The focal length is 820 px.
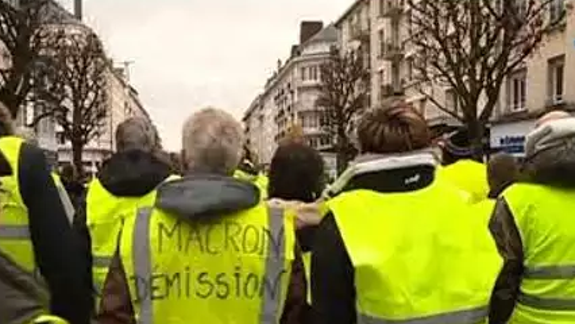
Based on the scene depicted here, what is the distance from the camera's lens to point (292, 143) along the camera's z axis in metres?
3.89

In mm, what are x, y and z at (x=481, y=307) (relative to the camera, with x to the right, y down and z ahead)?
(669, 502, 2889)

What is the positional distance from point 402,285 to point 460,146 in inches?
148

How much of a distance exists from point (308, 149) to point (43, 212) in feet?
4.25

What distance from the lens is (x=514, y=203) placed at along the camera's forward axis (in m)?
3.63

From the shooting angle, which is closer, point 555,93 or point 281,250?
point 281,250

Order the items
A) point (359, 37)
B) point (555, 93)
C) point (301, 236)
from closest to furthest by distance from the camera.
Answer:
point (301, 236), point (555, 93), point (359, 37)

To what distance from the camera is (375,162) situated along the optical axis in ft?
9.62

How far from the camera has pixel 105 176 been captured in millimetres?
4278

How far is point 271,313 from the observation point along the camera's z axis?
9.54ft

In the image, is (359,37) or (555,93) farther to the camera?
(359,37)

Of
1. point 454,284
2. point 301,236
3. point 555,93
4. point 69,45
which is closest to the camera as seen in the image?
point 454,284

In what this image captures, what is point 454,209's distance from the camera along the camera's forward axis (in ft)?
9.54

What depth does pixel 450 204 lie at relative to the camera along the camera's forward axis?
2.92 m

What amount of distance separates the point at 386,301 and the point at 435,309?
174mm

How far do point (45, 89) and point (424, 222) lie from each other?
27.6 meters

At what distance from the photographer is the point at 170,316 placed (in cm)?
288

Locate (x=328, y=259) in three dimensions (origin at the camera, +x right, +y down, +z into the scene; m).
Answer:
(0.14, 0.33, 2.79)

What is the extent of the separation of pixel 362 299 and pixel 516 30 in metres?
20.0

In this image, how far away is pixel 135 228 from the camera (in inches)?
114

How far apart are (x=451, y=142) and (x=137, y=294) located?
3.94 m

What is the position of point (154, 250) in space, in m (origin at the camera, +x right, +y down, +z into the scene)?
(-0.47, 0.31, 2.86)

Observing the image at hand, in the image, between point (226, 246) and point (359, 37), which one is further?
point (359, 37)
